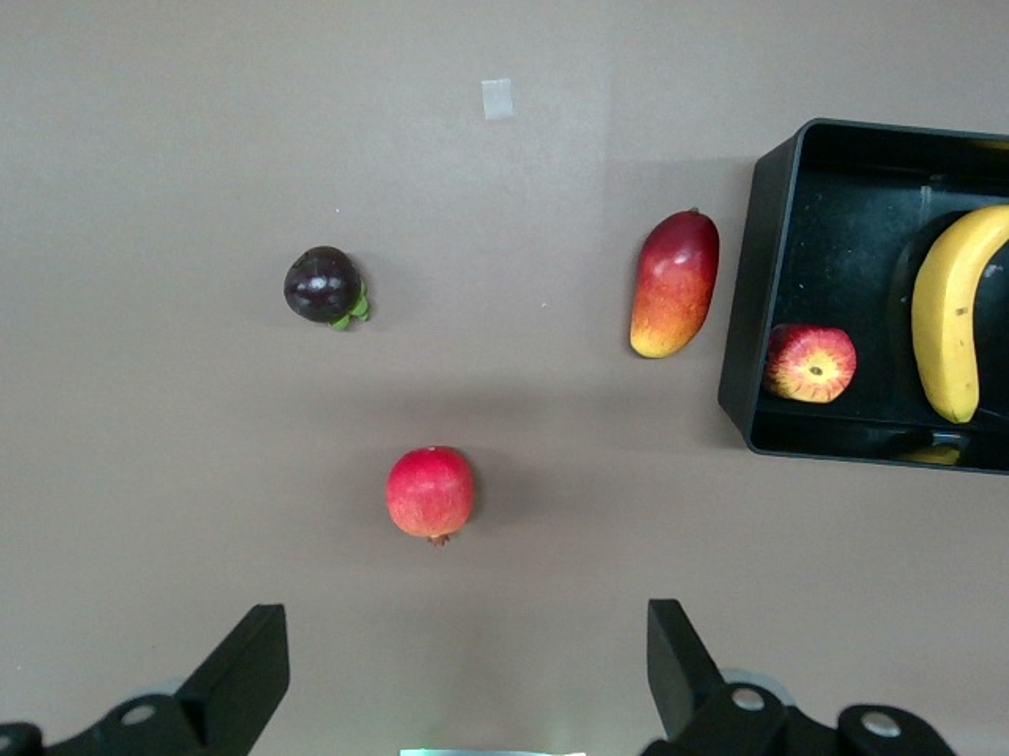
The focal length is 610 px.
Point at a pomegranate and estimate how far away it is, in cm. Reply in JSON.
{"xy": [429, 487], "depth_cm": 50.6}
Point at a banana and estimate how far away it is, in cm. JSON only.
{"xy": [965, 248], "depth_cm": 49.0}
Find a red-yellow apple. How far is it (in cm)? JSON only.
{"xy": [811, 363], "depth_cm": 48.2}
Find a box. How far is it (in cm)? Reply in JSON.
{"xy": [853, 197], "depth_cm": 51.3}
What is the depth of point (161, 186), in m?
0.515
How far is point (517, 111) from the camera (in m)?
0.499
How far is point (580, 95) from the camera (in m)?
0.496
